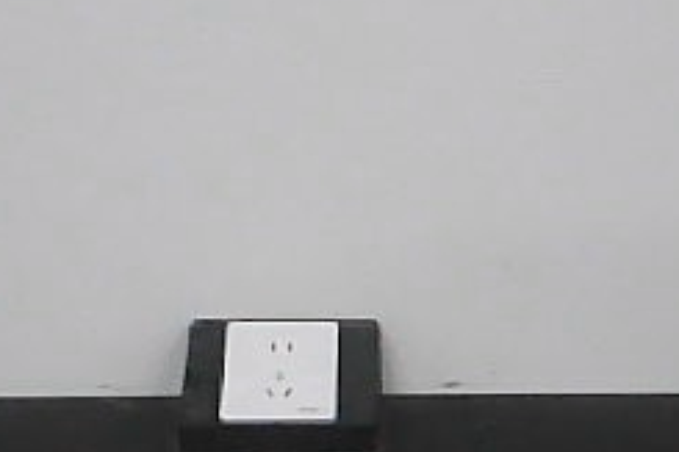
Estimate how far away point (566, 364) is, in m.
1.086
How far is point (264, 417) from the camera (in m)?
1.004
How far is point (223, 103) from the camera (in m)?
0.994
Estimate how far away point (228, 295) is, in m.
1.058
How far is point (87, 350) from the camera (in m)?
1.074
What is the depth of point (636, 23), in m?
0.974
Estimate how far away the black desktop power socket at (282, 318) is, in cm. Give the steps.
Real size ≈ 14.9 cm
Edges: (187, 323), (378, 314)
Size in the image = √((378 − 187)² + (323 − 314)²) = 191 px
Focal length ≈ 1360 px
Depth = focal length × real size / size in the image = 1360 × 14.9 / 191 = 106.1 cm
